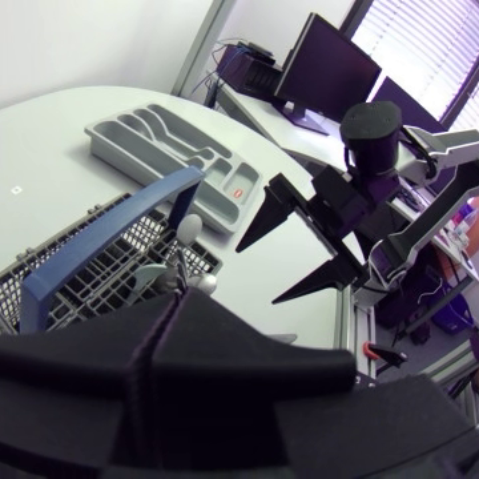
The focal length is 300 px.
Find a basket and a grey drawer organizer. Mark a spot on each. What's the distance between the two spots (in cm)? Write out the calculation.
Basket: pixel (93, 293), depth ~ 25.4 cm
Grey drawer organizer: pixel (147, 140), depth ~ 60.9 cm
Gap across the image ~ 22.9 cm
Depth gap = 60.9 - 25.4 = 35.5 cm
Total distance = sqrt(gap across the image**2 + depth gap**2) = sqrt(22.9**2 + 35.5**2) = 42.2 cm
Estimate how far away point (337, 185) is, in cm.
25.7
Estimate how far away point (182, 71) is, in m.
1.01
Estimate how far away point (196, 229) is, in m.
0.34
